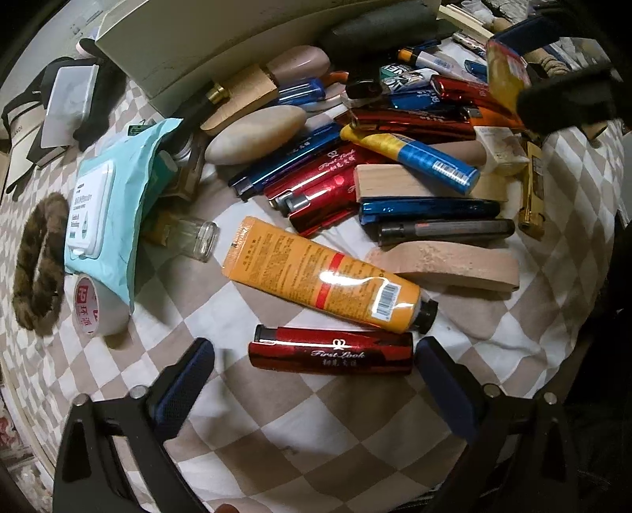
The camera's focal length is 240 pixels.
- camera distance difference pixel (348, 113) vs pixel (125, 148): 3.8 cm
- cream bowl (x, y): not in frame
- estimated depth of pixel (176, 381): 7.2 cm
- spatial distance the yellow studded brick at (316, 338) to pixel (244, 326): not visible
- pixel of the orange tube: (324, 276)
